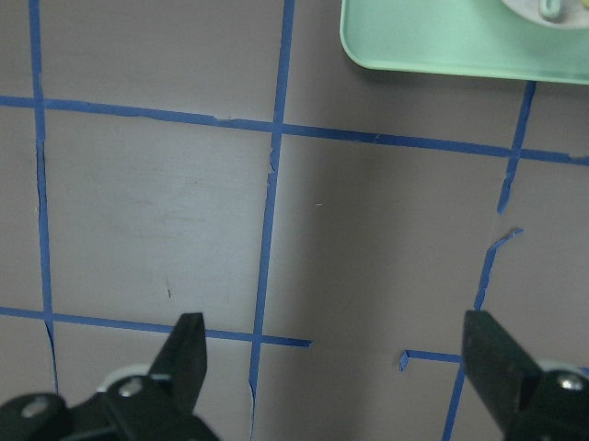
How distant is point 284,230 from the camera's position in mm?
456

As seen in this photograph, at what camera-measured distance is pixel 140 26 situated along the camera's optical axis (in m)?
0.406

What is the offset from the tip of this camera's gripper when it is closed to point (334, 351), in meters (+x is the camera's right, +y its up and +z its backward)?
(0.026, -0.113, -0.334)

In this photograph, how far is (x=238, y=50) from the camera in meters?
0.410

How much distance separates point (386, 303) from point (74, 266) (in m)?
0.345

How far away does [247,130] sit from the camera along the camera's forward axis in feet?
1.409

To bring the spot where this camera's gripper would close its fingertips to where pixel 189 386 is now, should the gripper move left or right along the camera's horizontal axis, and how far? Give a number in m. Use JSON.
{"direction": "left", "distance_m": 0.044}

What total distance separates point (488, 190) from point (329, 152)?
16.7cm

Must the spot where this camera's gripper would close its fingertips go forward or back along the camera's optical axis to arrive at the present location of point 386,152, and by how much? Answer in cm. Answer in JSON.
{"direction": "forward", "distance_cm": 27.3}

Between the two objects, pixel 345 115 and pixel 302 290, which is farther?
pixel 302 290

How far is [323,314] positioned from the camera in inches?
18.96

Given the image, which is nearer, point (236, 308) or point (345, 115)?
point (345, 115)

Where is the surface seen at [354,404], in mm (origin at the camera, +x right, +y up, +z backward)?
(63, -222, -512)

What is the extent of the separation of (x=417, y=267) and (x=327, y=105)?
0.197m

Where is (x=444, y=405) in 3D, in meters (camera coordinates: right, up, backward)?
(0.168, -0.222, -0.510)

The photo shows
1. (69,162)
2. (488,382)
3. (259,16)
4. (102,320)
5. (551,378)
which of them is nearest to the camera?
(551,378)

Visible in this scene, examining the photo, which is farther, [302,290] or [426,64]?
[302,290]

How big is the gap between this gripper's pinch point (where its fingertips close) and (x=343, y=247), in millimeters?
303

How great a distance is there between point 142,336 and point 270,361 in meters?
0.149

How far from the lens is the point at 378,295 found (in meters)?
0.474

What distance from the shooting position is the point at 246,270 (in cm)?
46.8

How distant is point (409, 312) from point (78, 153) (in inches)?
15.30

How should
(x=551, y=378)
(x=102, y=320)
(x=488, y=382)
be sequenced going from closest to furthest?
(x=551, y=378), (x=488, y=382), (x=102, y=320)

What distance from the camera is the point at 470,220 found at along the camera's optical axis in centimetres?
44.9

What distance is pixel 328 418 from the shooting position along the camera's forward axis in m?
0.518

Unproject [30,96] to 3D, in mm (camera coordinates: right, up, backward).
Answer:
(-269, 121, -425)

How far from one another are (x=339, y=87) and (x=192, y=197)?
185 mm
